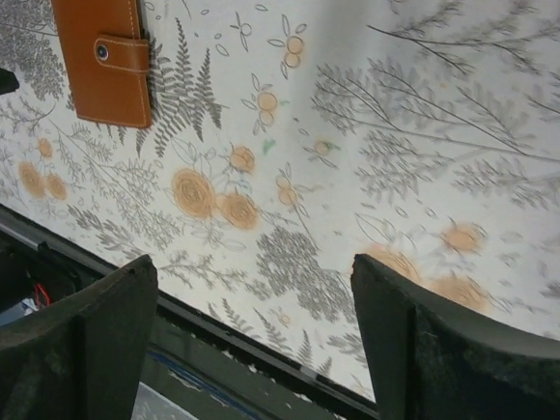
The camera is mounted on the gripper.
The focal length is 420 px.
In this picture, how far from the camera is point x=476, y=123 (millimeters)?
~201 millimeters

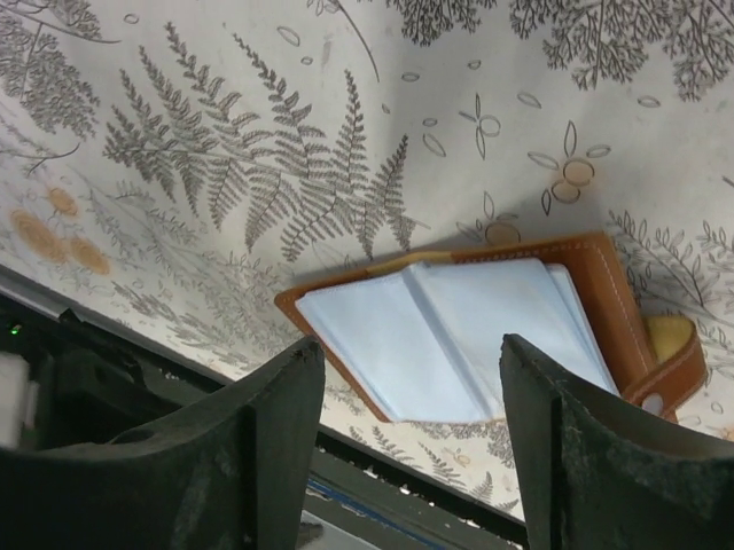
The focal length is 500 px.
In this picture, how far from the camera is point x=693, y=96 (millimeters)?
~124 millimeters

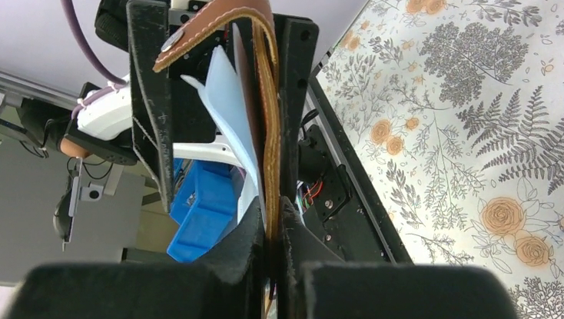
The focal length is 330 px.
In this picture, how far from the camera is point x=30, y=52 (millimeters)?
~654 millimeters

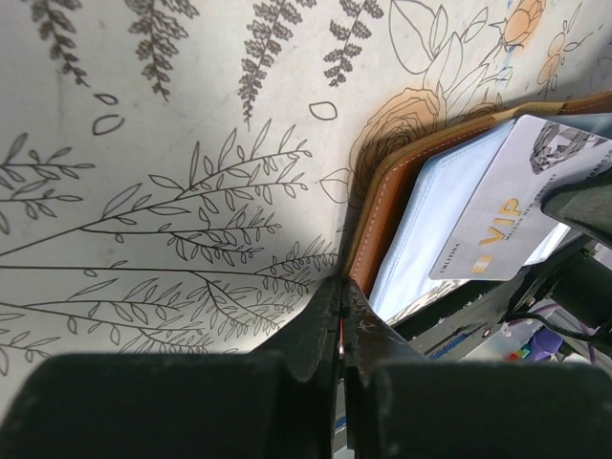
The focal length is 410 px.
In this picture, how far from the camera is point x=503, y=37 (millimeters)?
~120 millimeters

